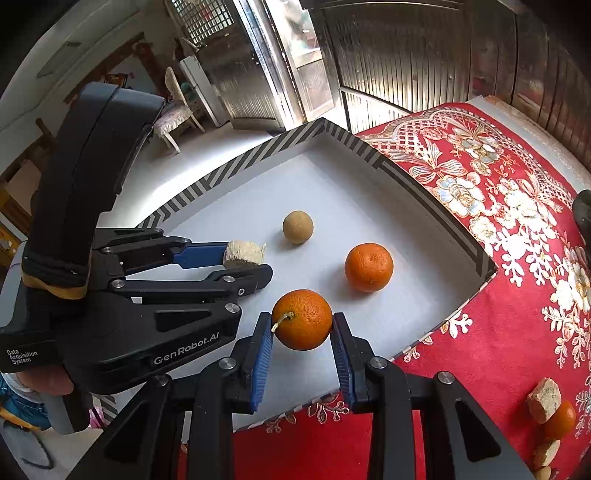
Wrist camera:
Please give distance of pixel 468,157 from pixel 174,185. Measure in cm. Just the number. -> 222.0
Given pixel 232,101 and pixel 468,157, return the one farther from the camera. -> pixel 232,101
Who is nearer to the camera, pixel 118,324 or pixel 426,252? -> pixel 118,324
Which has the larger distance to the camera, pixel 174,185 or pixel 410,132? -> pixel 174,185
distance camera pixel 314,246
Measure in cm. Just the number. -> 18.0
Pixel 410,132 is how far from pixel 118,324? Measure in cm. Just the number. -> 31.5
